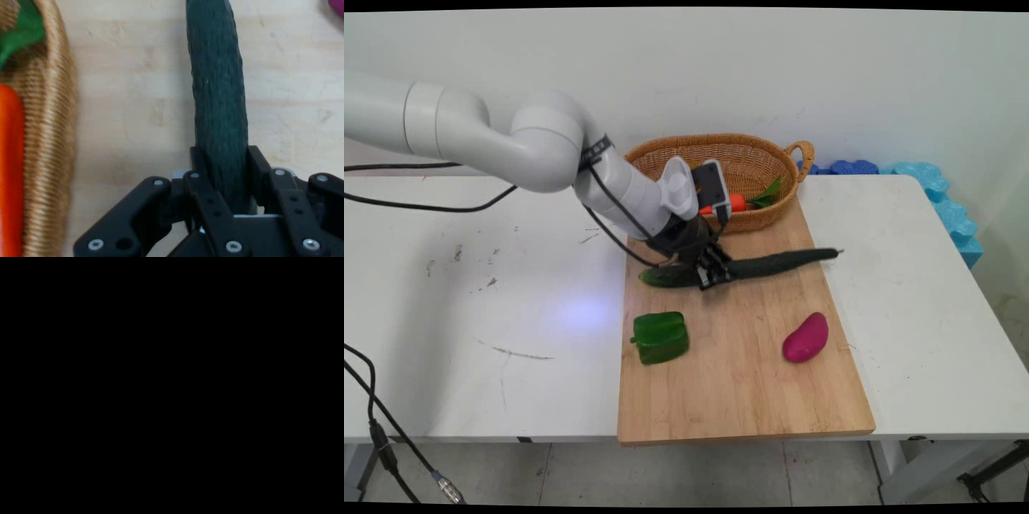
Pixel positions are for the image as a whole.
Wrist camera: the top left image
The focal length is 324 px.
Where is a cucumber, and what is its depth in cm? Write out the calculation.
Position in the image: (218, 96)
Edge pixels: (195, 108), (245, 104)
Apparent size = √((245 - 195)² + (108 - 104)²) = 50 px
Physical size ≈ 3.0 cm
Distance from the camera = focal length × physical size / apparent size = 324 × 3.0 / 50 = 19.4 cm
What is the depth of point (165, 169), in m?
0.247
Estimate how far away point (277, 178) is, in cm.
14.2
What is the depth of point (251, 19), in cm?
26.9
